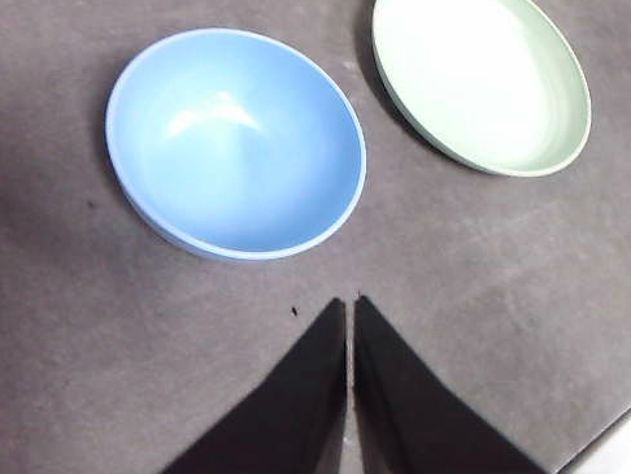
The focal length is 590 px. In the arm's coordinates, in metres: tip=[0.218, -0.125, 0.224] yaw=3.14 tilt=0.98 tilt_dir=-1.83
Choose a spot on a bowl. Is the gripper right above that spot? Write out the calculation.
Bowl: pixel (235, 140)
Where the gripper would land: (201, 453)
Gap right in the picture ≈ -0.005 m, after correcting for the viewing angle (in raw pixels, the point is right of the landing spot)
Gap up in the picture ≈ 0.170 m
Picture right, in the arm's axes = (cos(yaw), sin(yaw)) = (cos(3.14), sin(3.14)) = (-1.000, 0.002)
Picture up, in the arm's axes = (-sin(yaw), cos(yaw)) = (-0.002, -1.000)
Move = gap right × picture right + gap up × picture up = -0.005 × (-1.000, 0.002) + 0.170 × (-0.002, -1.000) = (0.005, -0.170) m
Target = tip + move = (0.218, -0.125) + (0.005, -0.170) = (0.223, -0.295) m
Length of the move = √(0.005² + (-0.170)²) = 0.170 m
Lined up (within 0.02 m)? 0.170 ≥ 0.02, so no
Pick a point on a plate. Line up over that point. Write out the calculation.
Plate: pixel (479, 65)
Where the gripper would land: (201, 453)
Gap right in the picture ≈ 0.188 m
Gap up in the picture ≈ 0.301 m
Picture right, in the arm's axes = (cos(yaw), sin(yaw)) = (cos(3.14), sin(3.14)) = (-1.000, 0.002)
Picture up, in the arm's axes = (-sin(yaw), cos(yaw)) = (-0.002, -1.000)
Move = gap right × picture right + gap up × picture up = 0.188 × (-1.000, 0.002) + 0.301 × (-0.002, -1.000) = (-0.189, -0.301) m
Target = tip + move = (0.218, -0.125) + (-0.189, -0.301) = (0.029, -0.426) m
Length of the move = √((-0.189)² + (-0.301)²) = 0.355 m
Already lined up (within 0.02 m)? 0.355 ≥ 0.02, so no
